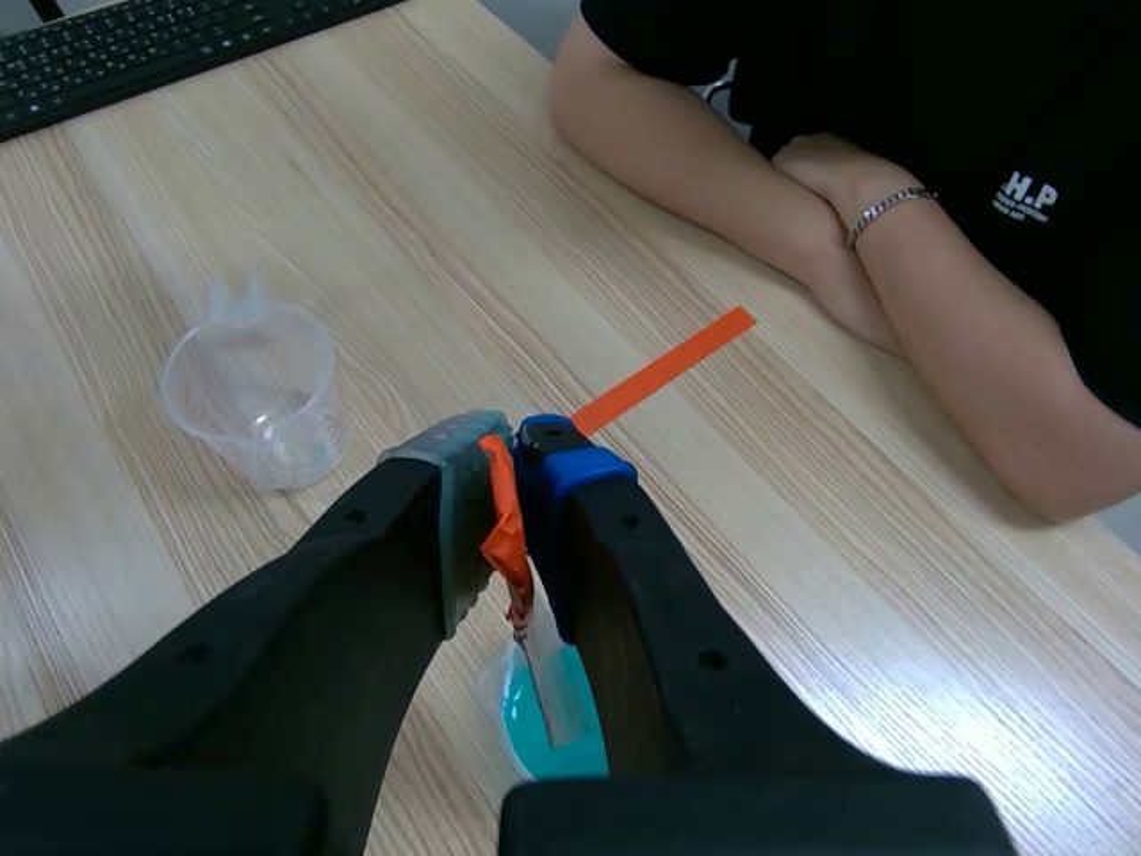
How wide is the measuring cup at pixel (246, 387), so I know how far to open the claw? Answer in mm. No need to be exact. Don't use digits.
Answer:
One hundred nine millimetres.
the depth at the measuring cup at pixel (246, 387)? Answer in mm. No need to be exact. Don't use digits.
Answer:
Four hundred sixty millimetres.
